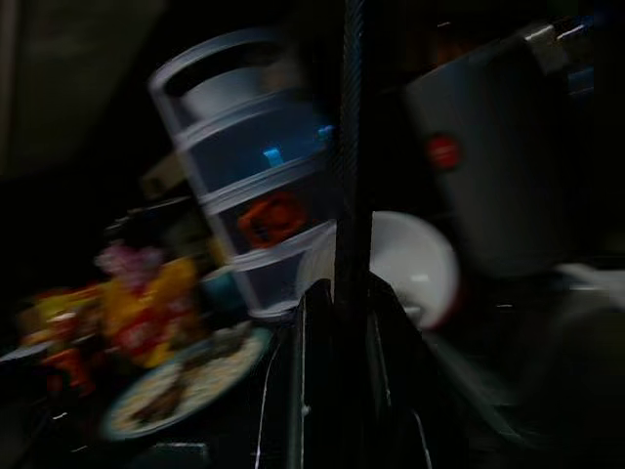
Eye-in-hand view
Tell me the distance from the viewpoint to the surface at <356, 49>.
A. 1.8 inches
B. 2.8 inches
B. 2.8 inches

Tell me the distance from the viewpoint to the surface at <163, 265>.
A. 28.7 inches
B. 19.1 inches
A. 28.7 inches

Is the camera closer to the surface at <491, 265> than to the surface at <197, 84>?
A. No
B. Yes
B. Yes

